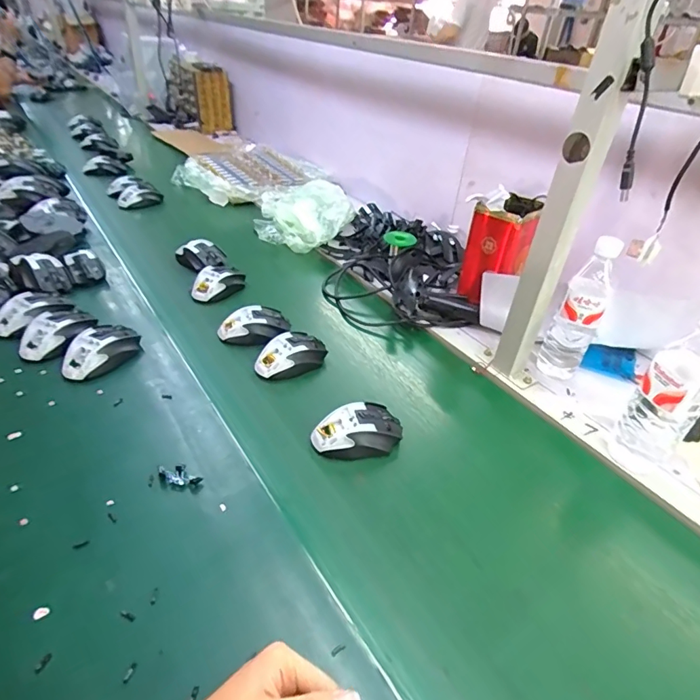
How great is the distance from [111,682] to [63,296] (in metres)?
0.629

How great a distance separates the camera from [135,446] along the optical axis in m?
0.557

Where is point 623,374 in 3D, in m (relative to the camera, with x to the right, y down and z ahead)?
(0.465, 0.042, 0.784)

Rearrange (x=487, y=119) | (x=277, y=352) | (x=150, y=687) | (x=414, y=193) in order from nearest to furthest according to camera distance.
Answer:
1. (x=150, y=687)
2. (x=277, y=352)
3. (x=487, y=119)
4. (x=414, y=193)

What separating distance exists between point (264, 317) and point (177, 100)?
152.1 centimetres

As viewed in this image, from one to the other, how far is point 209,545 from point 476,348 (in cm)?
52.4

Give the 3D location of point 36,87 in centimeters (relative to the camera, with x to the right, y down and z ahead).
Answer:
(-143.2, -120.2, 211.0)

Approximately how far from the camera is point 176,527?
19.16 inches

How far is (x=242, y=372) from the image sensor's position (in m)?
0.715

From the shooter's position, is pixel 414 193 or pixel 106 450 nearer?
pixel 106 450

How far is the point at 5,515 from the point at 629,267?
0.914 metres

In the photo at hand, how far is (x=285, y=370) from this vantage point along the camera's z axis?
2.269ft

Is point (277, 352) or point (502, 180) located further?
point (502, 180)

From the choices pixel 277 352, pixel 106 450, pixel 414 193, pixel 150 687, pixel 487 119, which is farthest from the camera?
pixel 414 193

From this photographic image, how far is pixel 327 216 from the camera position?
3.465ft

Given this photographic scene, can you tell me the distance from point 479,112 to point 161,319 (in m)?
0.741

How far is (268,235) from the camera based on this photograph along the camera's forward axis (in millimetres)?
1088

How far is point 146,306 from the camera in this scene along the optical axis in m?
0.830

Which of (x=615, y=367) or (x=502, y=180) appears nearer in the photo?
(x=615, y=367)

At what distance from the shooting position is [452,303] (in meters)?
0.836

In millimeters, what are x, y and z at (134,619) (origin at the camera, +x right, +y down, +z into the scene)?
(-191, 239, 408)

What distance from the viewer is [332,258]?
40.28 inches

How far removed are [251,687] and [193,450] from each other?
32.2cm
